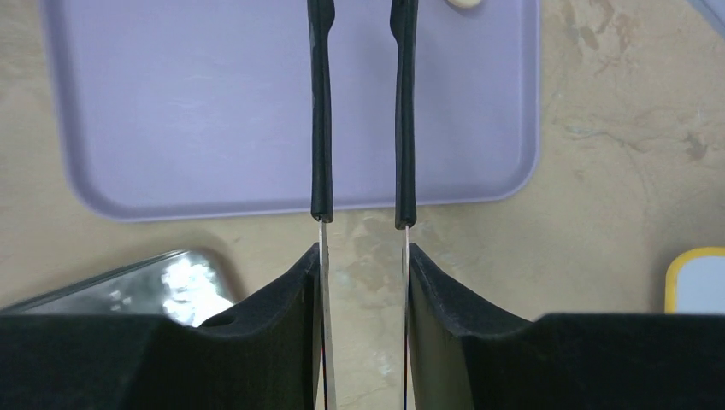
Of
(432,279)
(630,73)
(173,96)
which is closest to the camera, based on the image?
(432,279)

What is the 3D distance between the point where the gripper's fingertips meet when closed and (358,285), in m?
0.125

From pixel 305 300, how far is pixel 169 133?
202 millimetres

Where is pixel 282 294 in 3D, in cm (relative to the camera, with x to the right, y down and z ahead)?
(-2.1, 2.0, 9.0)

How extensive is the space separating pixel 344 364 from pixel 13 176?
0.255 m

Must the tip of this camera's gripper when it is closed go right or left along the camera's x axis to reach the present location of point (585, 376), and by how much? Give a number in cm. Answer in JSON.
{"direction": "right", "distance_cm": 2.0}

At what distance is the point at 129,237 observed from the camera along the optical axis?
0.249m

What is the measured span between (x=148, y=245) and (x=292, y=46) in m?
0.165

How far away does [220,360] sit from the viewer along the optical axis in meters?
0.047

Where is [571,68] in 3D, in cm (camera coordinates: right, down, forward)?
(14.4, -10.2, 26.2)

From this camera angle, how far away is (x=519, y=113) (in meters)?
0.258

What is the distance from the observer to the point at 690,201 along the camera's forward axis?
28.3cm

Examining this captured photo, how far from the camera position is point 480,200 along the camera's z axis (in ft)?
0.838

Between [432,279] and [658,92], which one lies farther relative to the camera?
[658,92]

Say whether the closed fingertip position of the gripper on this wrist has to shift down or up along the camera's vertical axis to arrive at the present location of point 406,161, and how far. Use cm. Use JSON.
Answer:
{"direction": "up", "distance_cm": 3.2}

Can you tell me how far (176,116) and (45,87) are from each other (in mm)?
82

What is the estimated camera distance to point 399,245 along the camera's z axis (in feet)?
0.876

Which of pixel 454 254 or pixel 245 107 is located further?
pixel 454 254

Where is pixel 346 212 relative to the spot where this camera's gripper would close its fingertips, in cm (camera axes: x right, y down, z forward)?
(-1.4, -1.5, 11.1)

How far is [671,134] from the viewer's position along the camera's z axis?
275 mm

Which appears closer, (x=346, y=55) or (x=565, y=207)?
(x=346, y=55)

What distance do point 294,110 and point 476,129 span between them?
12.5cm

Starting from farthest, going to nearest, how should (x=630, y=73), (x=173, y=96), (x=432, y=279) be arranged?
(x=630, y=73) > (x=173, y=96) > (x=432, y=279)

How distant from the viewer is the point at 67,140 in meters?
0.233

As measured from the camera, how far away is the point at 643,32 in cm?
26.3

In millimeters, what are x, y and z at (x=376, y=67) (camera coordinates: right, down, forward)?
(5, -96, 247)

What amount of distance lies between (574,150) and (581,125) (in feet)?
0.062
